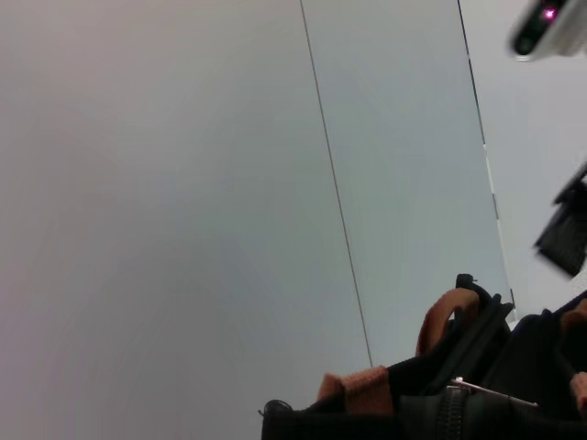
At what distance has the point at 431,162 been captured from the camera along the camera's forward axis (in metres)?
0.819

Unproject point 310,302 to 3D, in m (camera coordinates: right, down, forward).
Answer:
(0.026, 0.092, 0.637)

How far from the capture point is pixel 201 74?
0.560 m

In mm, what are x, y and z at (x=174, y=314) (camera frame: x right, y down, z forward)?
(-105, 86, 521)

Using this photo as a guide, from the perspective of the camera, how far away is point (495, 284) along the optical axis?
0.912m

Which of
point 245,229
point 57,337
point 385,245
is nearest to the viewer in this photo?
point 57,337

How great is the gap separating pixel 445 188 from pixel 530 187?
153 mm

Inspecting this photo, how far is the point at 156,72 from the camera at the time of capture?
527 mm

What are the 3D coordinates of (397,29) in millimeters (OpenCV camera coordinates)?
(152, -266, 777)

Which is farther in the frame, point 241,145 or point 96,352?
point 241,145

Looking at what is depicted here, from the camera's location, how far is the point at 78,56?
0.479 m

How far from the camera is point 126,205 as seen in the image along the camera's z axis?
0.497 metres

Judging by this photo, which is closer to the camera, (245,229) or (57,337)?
(57,337)

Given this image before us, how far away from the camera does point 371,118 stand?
73.3cm

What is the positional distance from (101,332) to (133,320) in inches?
1.17

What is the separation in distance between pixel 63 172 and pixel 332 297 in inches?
13.23

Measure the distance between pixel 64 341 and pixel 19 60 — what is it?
0.227 m

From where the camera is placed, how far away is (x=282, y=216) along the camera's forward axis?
61.8 centimetres

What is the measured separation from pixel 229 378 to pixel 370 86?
1.351 feet

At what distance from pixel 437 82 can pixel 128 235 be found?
0.547 meters

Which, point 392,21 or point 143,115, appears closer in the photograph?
point 143,115

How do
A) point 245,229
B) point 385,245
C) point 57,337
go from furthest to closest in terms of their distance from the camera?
point 385,245 → point 245,229 → point 57,337

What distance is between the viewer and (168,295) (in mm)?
519
